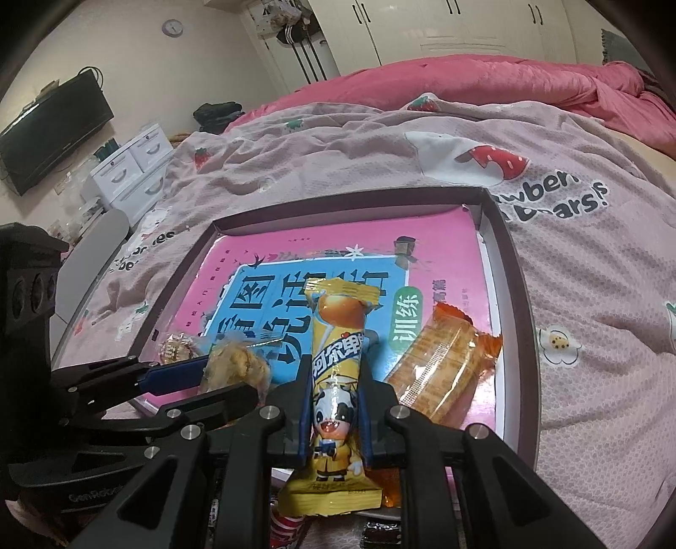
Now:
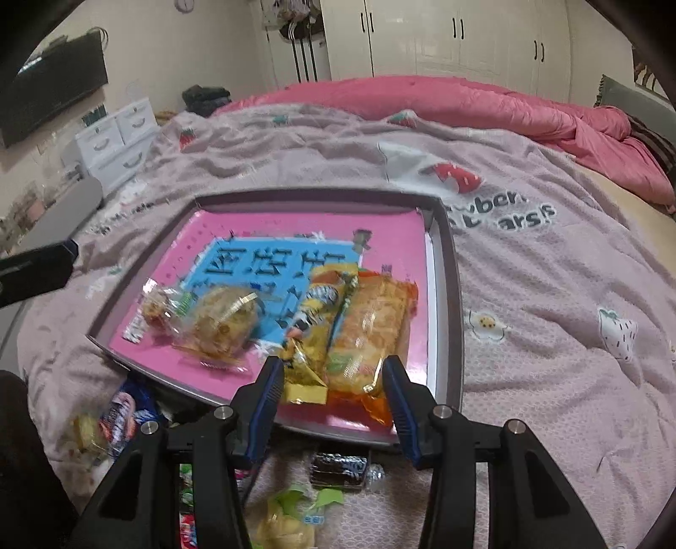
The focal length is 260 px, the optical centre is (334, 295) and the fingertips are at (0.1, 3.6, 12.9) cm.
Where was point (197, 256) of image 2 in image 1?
[223, 288]
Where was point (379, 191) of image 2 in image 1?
[416, 188]
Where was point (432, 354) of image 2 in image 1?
[499, 392]
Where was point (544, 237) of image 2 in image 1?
[604, 222]
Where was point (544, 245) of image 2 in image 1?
[605, 233]
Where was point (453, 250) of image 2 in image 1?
[514, 254]
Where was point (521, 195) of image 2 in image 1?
[571, 174]
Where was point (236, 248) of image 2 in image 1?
[264, 275]
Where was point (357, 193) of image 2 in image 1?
[392, 194]
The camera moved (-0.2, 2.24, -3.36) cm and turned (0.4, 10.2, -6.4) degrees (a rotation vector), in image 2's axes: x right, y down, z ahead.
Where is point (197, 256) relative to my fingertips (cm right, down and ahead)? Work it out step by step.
Match in image 1: (223, 288)
Lens distortion: too large to triangulate
Depth ≈ 25.3 cm
Right of the camera ≈ -14.9 cm
Down from the camera ≈ -4.3 cm
Offset = (right, down, depth) − fingertips = (-14.9, -4.3, 25.3) − (0.1, 3.6, 12.9) = (-15.0, -7.9, 12.4) cm
Between the fingers? no
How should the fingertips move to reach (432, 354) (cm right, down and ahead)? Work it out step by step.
Match in image 1: (499, 392)
Lens distortion: too large to triangulate
Depth ≈ 15.8 cm
Right of the camera ≈ 6.3 cm
Down from the camera ≈ 3.9 cm
Offset = (right, down, depth) − fingertips = (6.3, 3.9, 15.8) − (0.1, 3.6, 12.9) = (6.2, 0.3, 2.9) cm
Between the fingers? no
